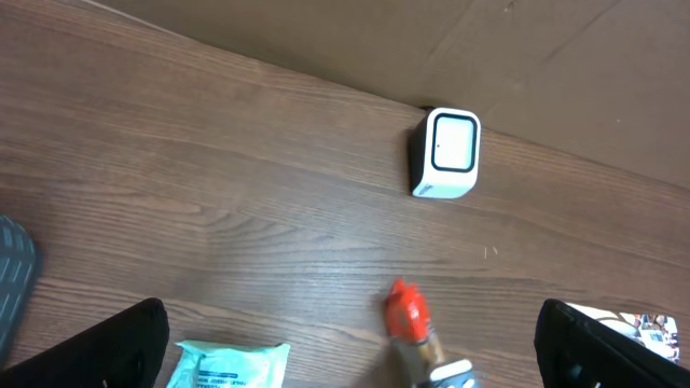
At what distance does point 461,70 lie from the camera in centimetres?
52.6

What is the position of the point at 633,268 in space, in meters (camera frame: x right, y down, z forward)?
(0.529, 0.137, 0.641)

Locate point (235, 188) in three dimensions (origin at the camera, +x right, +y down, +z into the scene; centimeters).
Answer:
(-15.9, -1.0, 49.5)

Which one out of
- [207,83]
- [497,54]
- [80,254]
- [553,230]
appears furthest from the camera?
[553,230]

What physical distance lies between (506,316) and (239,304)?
40.2 cm

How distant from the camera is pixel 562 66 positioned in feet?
1.597

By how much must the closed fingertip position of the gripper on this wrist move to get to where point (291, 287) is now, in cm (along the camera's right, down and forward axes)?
(-7.5, 9.1, 38.1)

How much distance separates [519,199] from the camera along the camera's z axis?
2.032ft

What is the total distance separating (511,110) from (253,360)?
548 mm

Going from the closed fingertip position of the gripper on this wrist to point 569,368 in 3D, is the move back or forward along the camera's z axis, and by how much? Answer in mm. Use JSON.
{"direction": "back", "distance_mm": 20}

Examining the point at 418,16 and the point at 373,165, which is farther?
the point at 373,165

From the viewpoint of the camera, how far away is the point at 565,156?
0.680 m

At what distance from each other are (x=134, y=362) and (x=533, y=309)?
0.611 m

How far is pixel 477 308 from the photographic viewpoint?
0.537 m

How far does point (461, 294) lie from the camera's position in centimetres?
53.7

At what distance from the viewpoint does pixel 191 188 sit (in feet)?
1.573

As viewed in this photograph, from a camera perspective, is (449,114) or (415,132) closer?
(449,114)

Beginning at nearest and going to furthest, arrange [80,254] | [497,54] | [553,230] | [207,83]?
[80,254]
[497,54]
[207,83]
[553,230]

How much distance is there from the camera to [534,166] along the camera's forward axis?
65.2cm

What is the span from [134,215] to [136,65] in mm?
228

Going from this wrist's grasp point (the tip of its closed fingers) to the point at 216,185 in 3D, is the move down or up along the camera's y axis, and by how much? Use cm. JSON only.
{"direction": "up", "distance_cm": 4.7}

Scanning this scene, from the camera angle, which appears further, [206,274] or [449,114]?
[449,114]

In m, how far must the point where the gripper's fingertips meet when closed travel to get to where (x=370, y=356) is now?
0.424

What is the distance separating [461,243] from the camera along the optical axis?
22.19 inches

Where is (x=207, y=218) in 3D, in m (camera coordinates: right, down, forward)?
(-0.190, 0.031, 0.473)

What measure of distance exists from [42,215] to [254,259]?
26.1 cm

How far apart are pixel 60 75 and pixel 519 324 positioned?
765 millimetres
